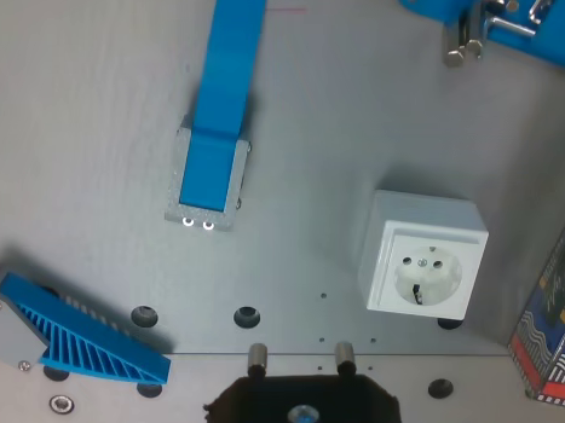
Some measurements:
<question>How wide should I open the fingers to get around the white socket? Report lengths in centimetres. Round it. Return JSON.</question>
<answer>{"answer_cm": 7}</answer>
